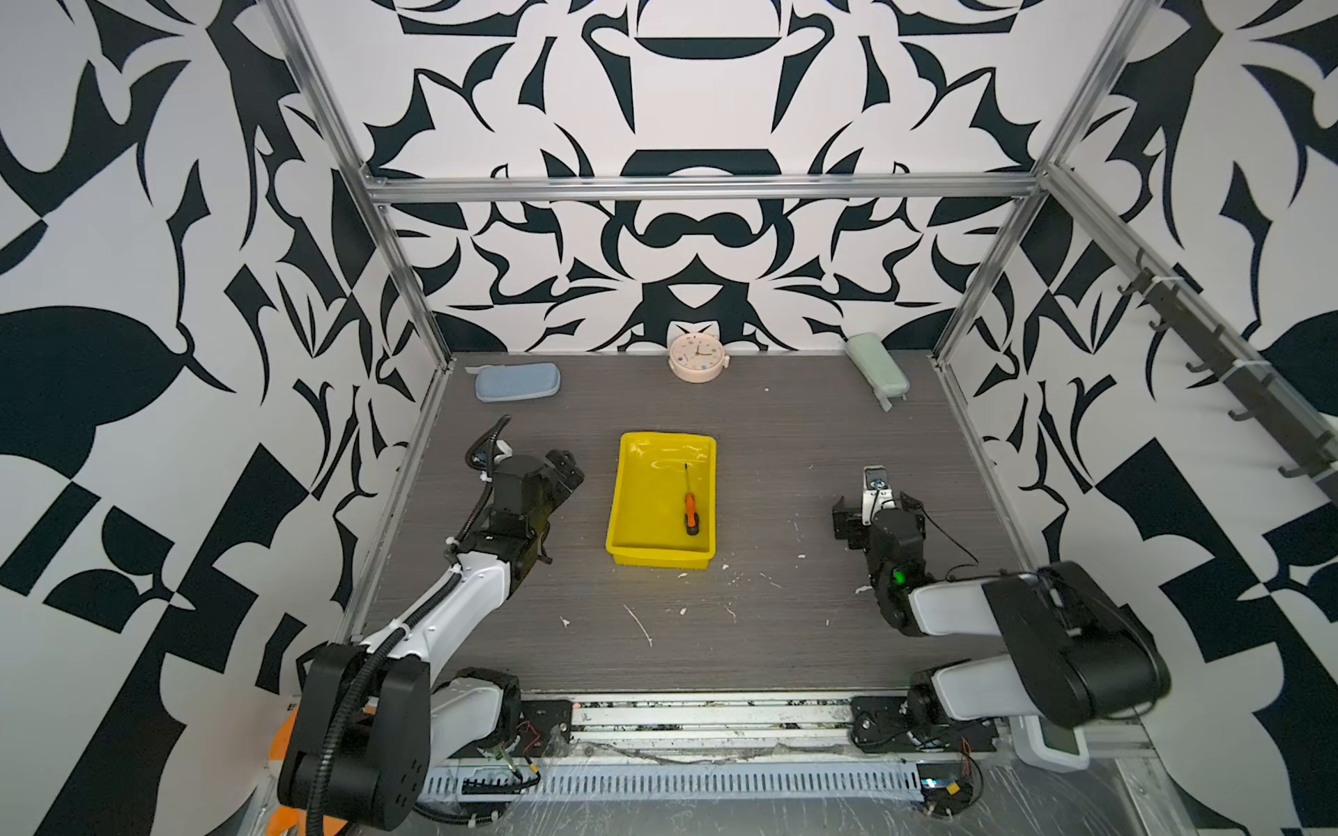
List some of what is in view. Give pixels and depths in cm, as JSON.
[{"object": "blue-grey zipper pouch", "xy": [493, 382], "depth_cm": 115.2}, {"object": "beige round alarm clock", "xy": [696, 358], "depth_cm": 119.9}, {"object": "white slotted cable duct", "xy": [652, 779], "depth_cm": 71.8}]
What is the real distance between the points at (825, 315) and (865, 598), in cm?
61.7
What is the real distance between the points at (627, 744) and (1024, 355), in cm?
97.3
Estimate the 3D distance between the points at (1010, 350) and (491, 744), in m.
1.12
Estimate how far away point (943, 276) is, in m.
1.13
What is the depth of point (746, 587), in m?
0.89
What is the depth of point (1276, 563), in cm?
58.7
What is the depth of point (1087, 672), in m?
0.44
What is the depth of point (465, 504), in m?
0.68
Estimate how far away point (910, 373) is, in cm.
119.9
